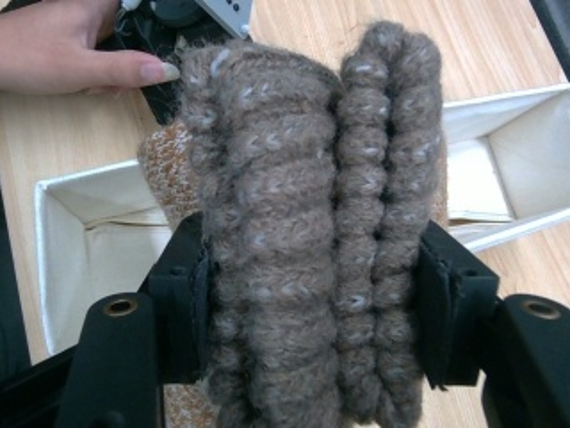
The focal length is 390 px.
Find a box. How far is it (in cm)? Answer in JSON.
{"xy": [533, 175], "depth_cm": 35.1}
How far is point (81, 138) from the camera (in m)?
0.320
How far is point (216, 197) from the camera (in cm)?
7.9
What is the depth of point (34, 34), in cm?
25.5
